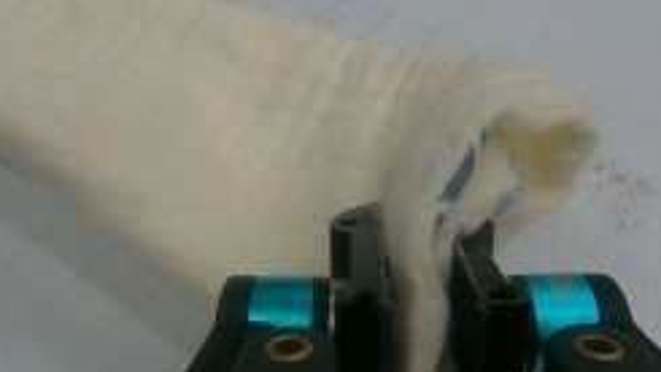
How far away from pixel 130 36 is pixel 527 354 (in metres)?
0.158

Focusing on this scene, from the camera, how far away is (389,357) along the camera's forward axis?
81 millimetres

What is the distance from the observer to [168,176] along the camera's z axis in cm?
15.5

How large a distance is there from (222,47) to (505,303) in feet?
0.447

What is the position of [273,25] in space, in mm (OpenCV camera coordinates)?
(-18, -50, 190)

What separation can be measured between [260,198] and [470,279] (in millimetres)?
78

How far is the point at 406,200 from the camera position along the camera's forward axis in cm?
9.9

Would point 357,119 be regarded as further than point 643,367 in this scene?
Yes

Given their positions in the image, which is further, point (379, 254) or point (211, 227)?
point (211, 227)

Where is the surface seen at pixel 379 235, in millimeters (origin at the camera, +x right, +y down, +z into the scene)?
(8, 8, 97)

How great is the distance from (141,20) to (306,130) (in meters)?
0.071

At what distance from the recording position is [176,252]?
14.0 centimetres

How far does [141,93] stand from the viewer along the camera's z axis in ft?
0.568

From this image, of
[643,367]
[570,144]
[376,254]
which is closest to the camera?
[643,367]

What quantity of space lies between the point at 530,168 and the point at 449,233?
0.126ft

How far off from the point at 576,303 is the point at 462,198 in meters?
0.029

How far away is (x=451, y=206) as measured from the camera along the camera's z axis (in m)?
0.099

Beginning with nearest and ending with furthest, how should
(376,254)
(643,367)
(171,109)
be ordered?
(643,367) < (376,254) < (171,109)

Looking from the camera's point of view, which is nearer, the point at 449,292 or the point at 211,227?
the point at 449,292

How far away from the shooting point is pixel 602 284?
0.264ft

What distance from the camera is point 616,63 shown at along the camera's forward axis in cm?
17.8

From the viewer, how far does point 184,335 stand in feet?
0.445

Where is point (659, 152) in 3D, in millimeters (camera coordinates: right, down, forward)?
(87, -9, 154)
